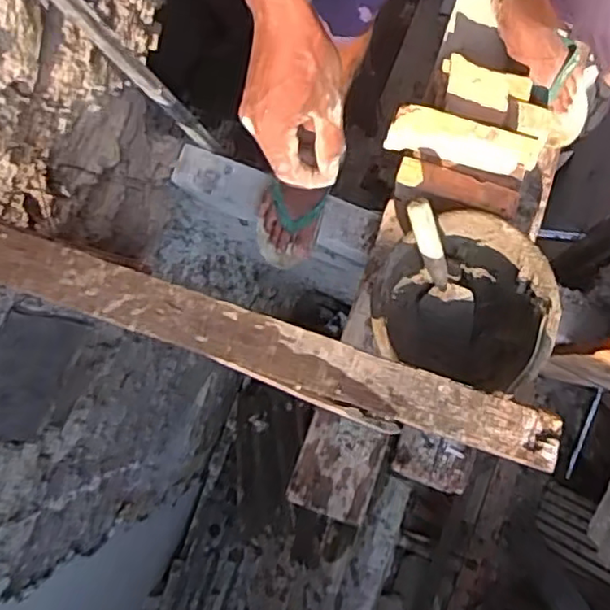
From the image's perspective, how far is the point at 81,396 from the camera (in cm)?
119.6

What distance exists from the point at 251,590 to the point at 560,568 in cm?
111.6

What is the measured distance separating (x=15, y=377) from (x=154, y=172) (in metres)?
0.381

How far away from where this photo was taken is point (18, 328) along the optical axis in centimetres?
96.7

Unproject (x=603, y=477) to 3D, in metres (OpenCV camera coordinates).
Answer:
(1.133, 0.639, 2.391)

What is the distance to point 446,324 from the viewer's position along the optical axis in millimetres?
935

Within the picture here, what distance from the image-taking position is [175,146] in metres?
1.139

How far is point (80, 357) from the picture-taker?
1.146 m

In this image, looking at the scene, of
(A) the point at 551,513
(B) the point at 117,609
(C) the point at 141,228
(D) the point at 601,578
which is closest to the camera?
(C) the point at 141,228

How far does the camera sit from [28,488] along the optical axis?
1.187m

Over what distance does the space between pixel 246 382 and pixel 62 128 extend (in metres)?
1.619

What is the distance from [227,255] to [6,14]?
3.356 feet

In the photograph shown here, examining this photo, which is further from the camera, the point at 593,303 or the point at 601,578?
the point at 601,578

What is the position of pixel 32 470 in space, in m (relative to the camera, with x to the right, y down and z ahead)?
(-0.439, 0.259, 1.175)

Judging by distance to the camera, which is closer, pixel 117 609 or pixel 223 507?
pixel 117 609

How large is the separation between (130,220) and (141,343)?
1.142 feet

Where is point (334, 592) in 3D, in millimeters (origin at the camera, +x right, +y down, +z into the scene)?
(116, 921, 2268)

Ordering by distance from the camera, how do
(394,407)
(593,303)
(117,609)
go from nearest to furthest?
(394,407)
(593,303)
(117,609)

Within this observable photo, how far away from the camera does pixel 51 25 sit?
74.7cm

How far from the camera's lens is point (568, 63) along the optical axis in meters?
0.945

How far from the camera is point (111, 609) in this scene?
6.232 feet

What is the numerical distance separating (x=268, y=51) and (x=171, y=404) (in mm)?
1399

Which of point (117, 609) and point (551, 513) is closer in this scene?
point (117, 609)
